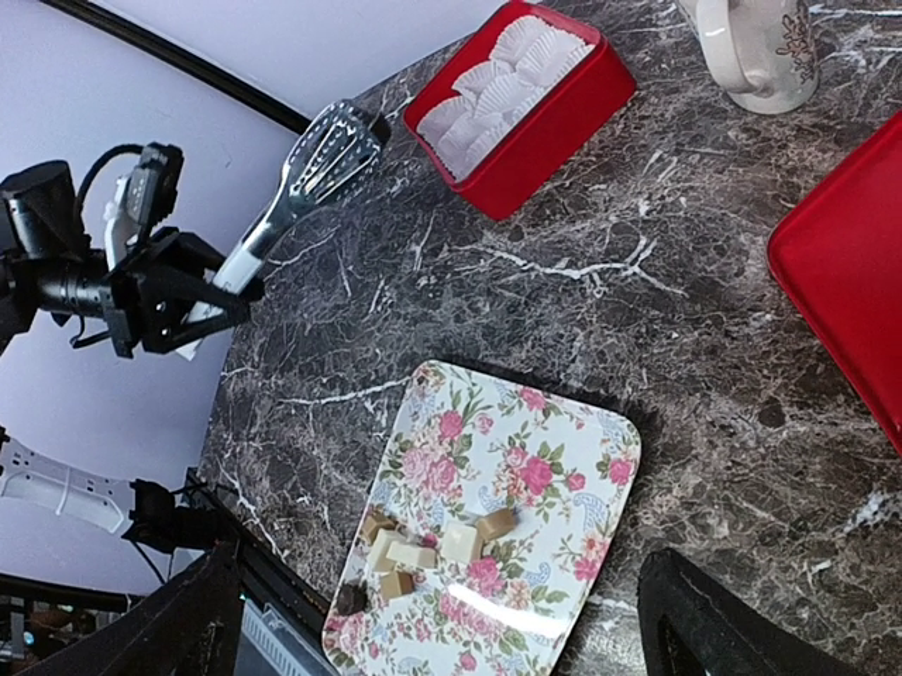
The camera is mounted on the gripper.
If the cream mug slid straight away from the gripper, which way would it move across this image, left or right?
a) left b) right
b) right
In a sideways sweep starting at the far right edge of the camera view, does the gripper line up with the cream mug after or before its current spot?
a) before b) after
a) before
